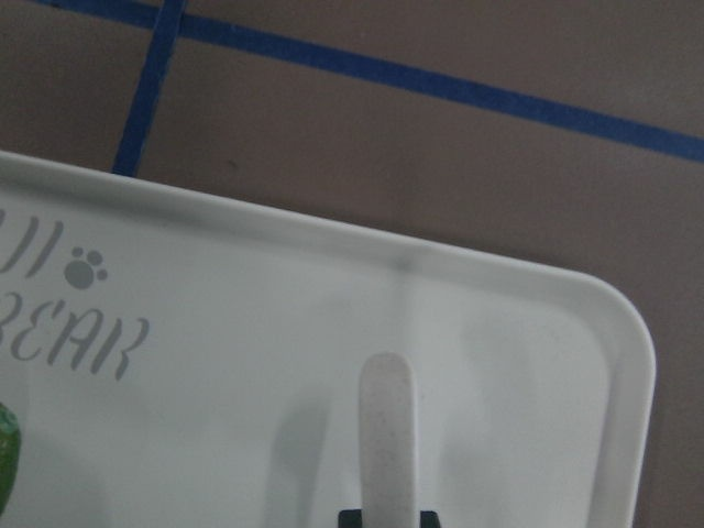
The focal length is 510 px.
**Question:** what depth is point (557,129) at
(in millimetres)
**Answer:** 205 millimetres

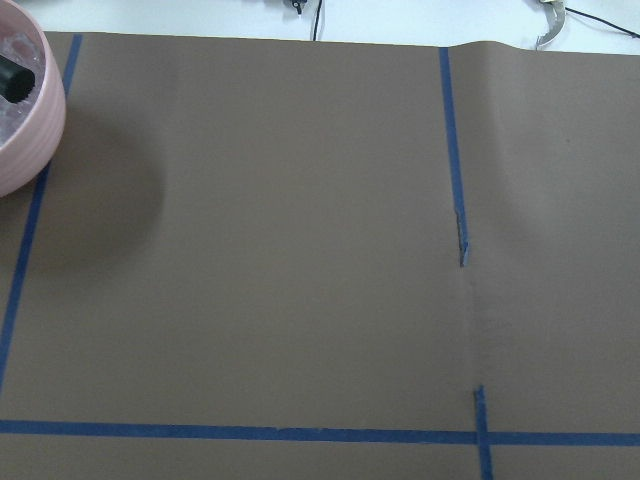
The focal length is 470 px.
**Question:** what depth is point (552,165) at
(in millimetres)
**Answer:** 463 millimetres

